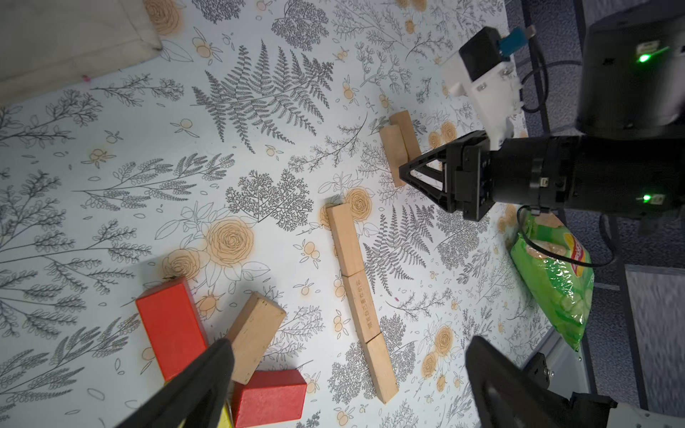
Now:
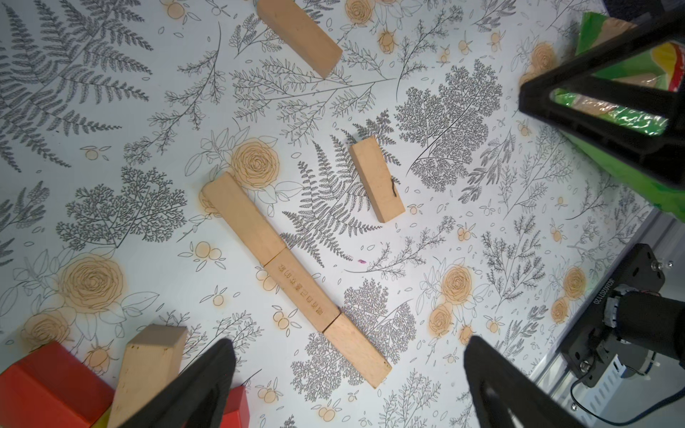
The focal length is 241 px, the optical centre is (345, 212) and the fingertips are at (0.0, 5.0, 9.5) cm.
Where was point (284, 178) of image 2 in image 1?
[370, 220]
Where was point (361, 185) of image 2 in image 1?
[409, 245]
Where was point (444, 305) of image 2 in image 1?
[433, 353]
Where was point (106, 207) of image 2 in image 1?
[264, 190]
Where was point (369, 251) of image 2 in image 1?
[402, 293]
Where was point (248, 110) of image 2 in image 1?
[365, 168]
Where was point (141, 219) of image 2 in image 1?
[281, 209]
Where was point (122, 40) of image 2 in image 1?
[315, 95]
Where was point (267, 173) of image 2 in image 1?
[363, 213]
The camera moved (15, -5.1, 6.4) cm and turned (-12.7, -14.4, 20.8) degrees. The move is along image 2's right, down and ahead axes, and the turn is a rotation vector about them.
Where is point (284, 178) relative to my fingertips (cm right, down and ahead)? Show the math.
In image 1: (370, 220)
Lens distortion: small
With the camera's turn undone = (370, 220) rotated by (12.7, 14.4, -20.8) degrees = (426, 144)
Parallax in x = 426 - 284 = 142 px
Pixels from centre = 426 - 345 = 81 px
Depth = (focal length * move right - pixels from centre * move ahead) / parallax = (241 * 15 - 81 * 6.4) / 142 = (3615 - 518.4) / 142 = 3096.6 / 142 = 21.8 cm
Right of the camera: about -5.6 cm
Down from the camera: about -2.9 cm
From the fingertips = (right, down, depth) - fingertips = (-5.6, -2.9, 21.8) - (0.0, 5.0, 9.5) = (-5.6, -7.9, 12.3) cm
Between the fingers? no
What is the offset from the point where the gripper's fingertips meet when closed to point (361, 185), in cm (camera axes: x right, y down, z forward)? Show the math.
In image 1: (409, 245)
Lens distortion: small
With the camera's turn undone = (409, 245) rotated by (12.7, 14.4, -20.8) degrees = (478, 153)
Parallax in x = 478 - 361 = 117 px
Pixels from centre = 478 - 345 = 133 px
Depth = (focal length * move right - pixels from centre * move ahead) / parallax = (241 * 15 - 133 * 6.4) / 117 = (3615 - 851.2) / 117 = 2763.8 / 117 = 23.6 cm
Right of the camera: about 1.5 cm
Down from the camera: about -2.5 cm
From the fingertips = (right, down, depth) - fingertips = (1.5, -2.5, 23.6) - (0.0, 5.0, 9.5) = (1.5, -7.5, 14.1) cm
Between the fingers? no
